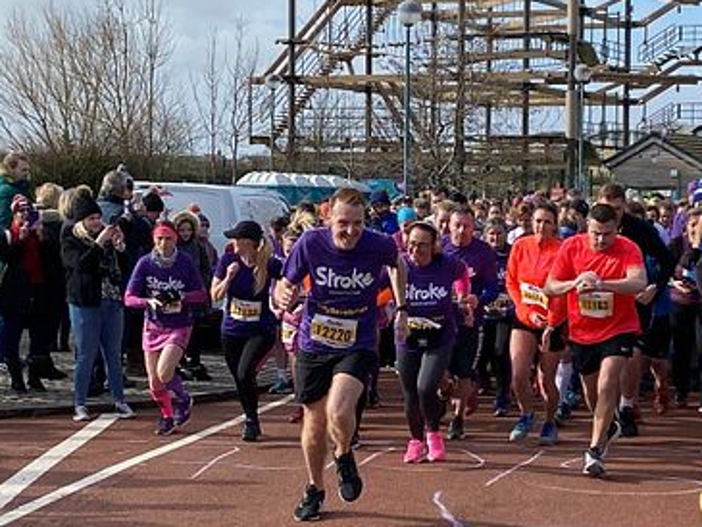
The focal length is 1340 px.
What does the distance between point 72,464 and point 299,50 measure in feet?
130

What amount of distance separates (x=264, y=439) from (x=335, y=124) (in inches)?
1317

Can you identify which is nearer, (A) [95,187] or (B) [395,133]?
(A) [95,187]

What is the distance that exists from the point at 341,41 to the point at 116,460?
39.8m

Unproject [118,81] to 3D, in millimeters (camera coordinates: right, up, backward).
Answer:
(-5344, 4175, -30735)

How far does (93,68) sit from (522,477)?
926 inches

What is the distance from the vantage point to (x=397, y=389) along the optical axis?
13.8 m

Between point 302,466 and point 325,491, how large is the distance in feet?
3.50

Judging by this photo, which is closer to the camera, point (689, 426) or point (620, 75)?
point (689, 426)

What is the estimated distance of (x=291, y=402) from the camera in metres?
12.9

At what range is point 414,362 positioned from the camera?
9994 mm

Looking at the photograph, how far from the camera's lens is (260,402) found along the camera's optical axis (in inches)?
509

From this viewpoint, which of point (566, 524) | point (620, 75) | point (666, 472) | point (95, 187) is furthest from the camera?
point (620, 75)

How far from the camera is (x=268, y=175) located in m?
32.3

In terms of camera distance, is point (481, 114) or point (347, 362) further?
point (481, 114)

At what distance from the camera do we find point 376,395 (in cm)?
1301

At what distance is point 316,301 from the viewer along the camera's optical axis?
26.6 ft

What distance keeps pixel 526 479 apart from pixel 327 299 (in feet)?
6.88

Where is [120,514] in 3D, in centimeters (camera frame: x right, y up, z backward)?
(-135, -147, -793)

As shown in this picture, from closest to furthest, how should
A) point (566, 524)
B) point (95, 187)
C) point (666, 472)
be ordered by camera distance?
1. point (566, 524)
2. point (666, 472)
3. point (95, 187)

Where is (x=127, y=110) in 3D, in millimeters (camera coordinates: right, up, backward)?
(-5134, 3520, -30822)

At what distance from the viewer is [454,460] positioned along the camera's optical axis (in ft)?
32.4

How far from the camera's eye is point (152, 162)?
31629 millimetres
